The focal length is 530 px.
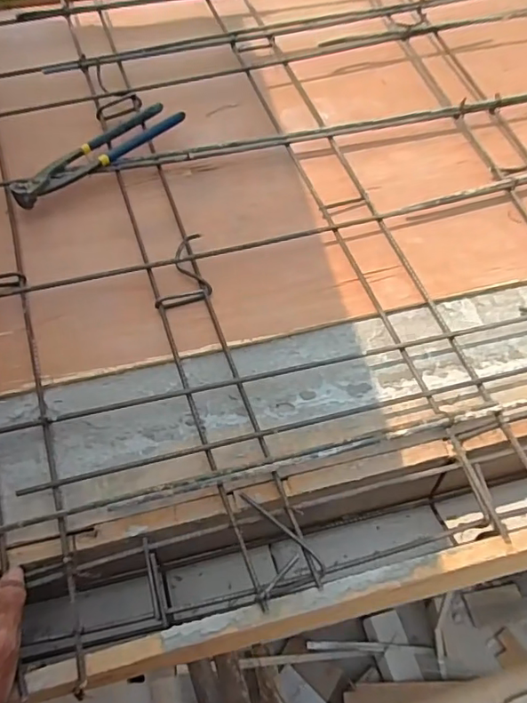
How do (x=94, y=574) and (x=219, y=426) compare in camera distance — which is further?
(x=219, y=426)

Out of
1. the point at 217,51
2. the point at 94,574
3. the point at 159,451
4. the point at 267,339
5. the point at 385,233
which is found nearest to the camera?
the point at 94,574

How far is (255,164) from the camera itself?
65.5cm

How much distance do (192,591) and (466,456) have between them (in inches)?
12.02

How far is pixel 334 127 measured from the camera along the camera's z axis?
2.242 feet

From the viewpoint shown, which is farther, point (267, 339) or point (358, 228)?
point (358, 228)

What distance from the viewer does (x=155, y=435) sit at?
0.493m

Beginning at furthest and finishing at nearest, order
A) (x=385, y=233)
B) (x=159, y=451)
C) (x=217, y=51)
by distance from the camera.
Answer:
(x=217, y=51), (x=385, y=233), (x=159, y=451)

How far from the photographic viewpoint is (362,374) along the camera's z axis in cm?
53.8

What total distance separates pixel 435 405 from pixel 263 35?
602 millimetres

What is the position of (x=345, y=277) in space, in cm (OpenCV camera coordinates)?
(8.7, -7.9, 58.7)

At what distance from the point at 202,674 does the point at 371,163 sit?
3.995 feet

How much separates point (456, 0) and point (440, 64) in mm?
141

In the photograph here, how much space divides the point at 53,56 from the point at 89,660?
2.450 feet

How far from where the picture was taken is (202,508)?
18.33 inches

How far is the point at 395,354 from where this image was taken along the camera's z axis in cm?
54.3

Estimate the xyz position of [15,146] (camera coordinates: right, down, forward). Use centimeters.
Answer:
(-30.9, -25.4, 65.5)

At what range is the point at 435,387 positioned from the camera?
0.534 metres

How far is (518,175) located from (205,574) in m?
0.578

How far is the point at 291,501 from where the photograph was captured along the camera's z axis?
471 millimetres

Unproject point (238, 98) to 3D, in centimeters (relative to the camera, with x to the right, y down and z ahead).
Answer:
(-3.5, -33.9, 73.1)

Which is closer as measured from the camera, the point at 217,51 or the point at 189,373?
the point at 189,373

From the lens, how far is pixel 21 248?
1.888ft
